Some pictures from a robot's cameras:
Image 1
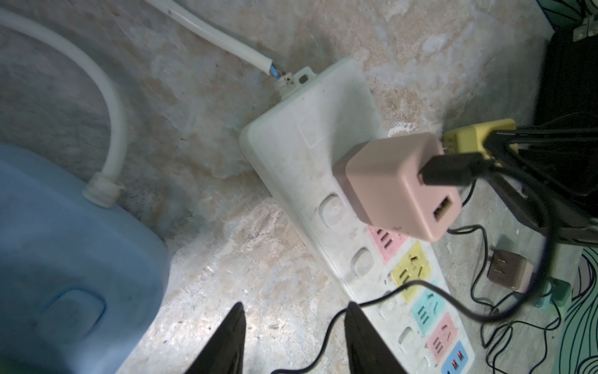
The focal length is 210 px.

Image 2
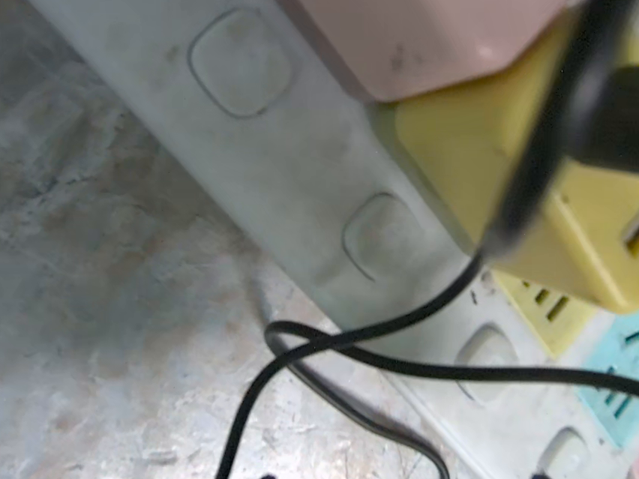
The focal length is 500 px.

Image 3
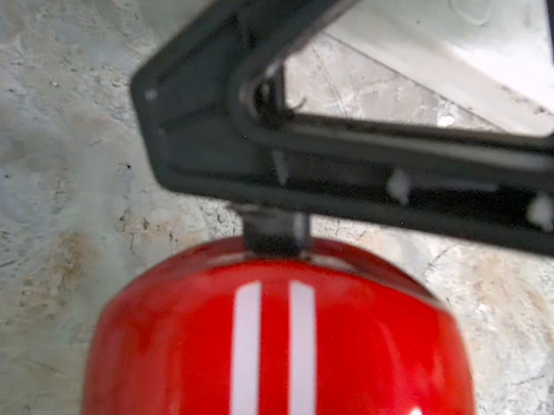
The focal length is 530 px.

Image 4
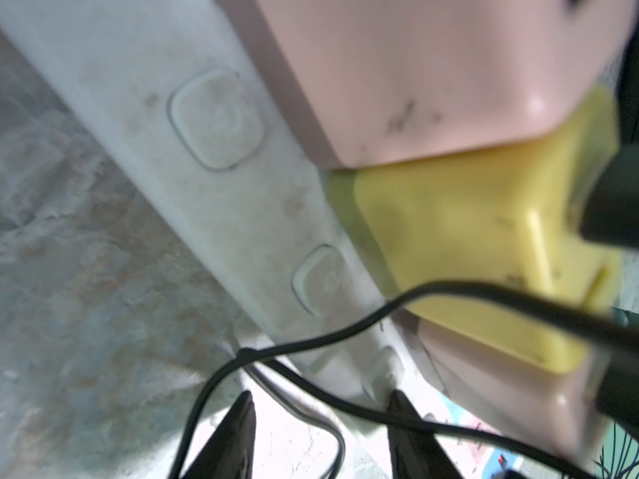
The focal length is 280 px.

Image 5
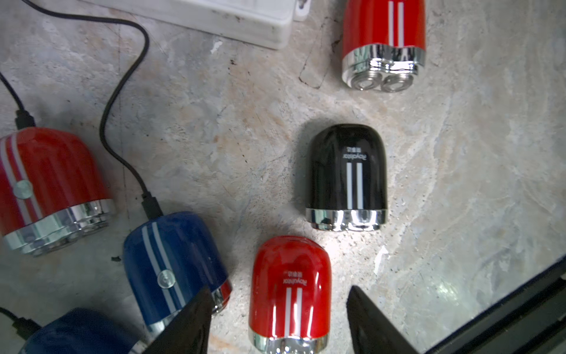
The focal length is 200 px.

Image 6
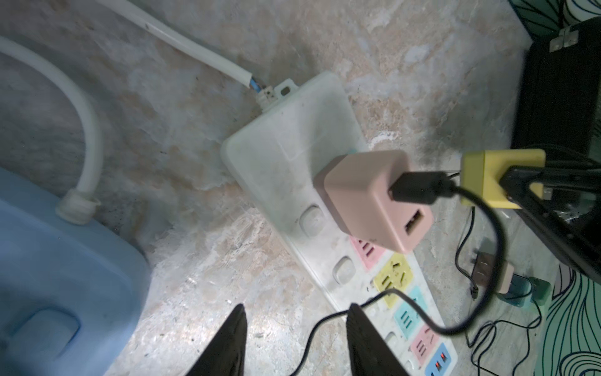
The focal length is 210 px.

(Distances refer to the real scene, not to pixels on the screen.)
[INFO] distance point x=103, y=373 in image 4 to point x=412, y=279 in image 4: 3 inches
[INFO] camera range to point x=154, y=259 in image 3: 6 inches
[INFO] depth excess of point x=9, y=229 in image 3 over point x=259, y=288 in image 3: 3 inches
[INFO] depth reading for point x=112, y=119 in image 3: 6 inches
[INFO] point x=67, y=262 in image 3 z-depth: 6 inches
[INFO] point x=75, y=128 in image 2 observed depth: 4 inches
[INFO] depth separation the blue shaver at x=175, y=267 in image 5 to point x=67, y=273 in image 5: 1 inch
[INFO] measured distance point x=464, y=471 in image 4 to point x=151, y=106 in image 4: 7 inches
